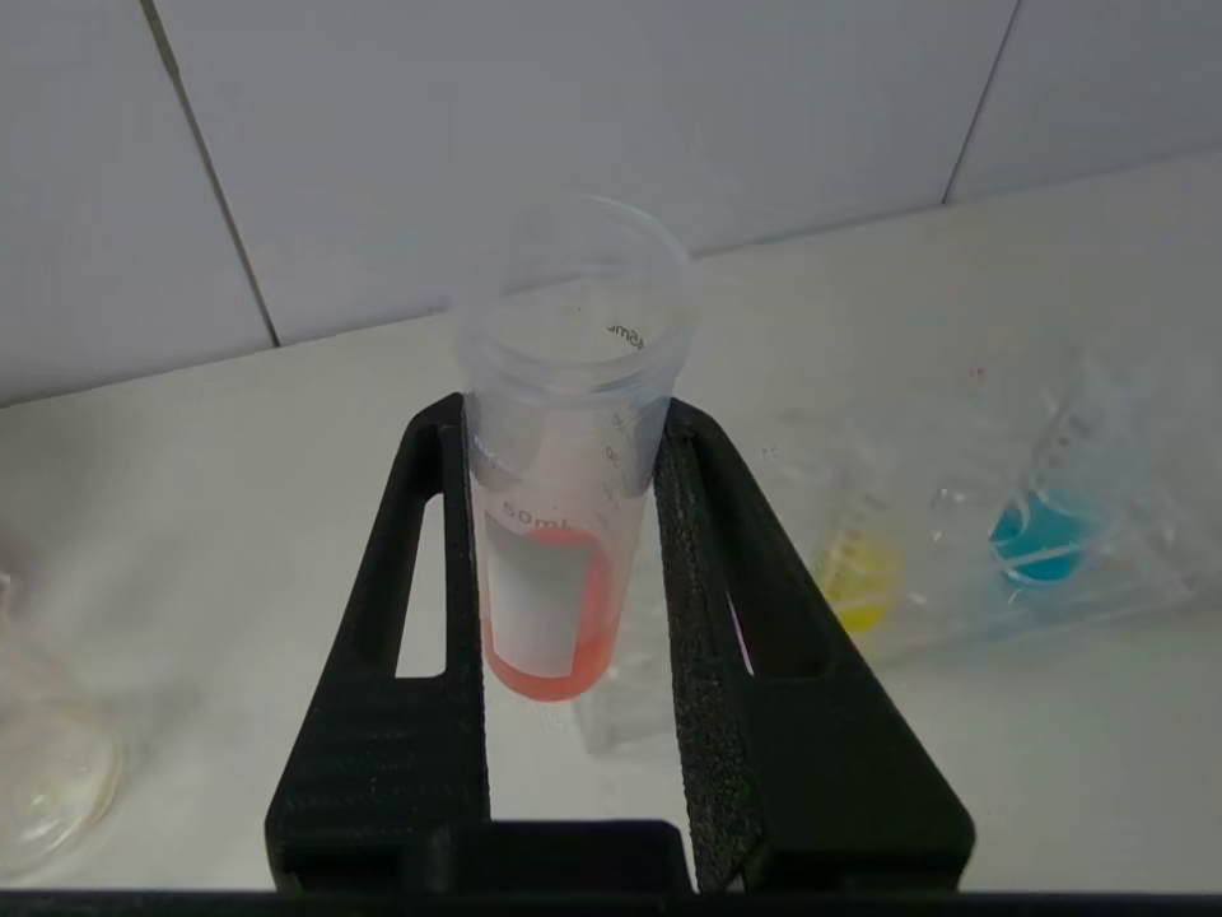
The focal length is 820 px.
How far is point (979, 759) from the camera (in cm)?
28.6
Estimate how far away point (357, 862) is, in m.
0.067
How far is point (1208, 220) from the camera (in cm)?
45.5
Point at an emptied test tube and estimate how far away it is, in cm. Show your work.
Pixel: (546, 415)
Edges: (470, 456), (658, 441)
Span in the image = √((658 - 470)² + (456 - 441)²) = 189 px
Physical span ≈ 2.6 cm
Depth = focal length · physical span / span in the image = 820 · 2.6 / 189 = 11.3 cm
